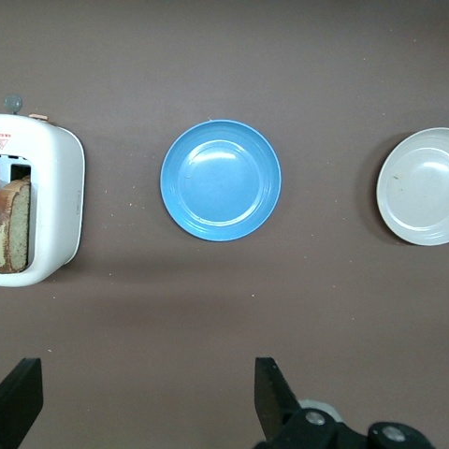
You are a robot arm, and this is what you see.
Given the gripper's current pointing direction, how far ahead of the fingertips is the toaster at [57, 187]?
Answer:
Close to 12.4in.
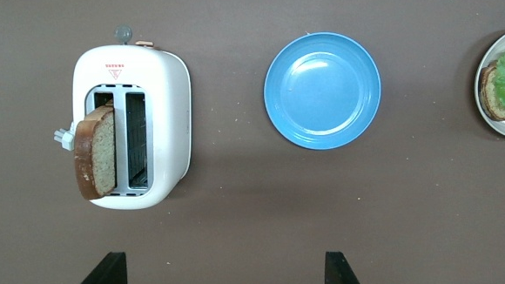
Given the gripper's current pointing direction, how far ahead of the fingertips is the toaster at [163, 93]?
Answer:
Close to 11.2in.
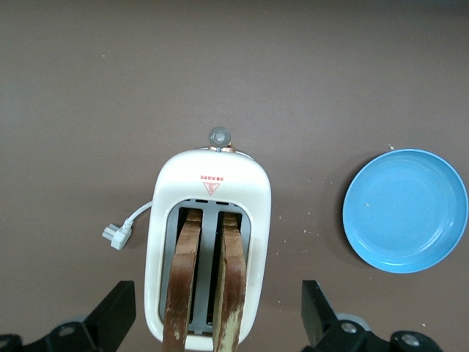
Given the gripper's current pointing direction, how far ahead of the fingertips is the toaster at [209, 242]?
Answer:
Close to 5.4in.
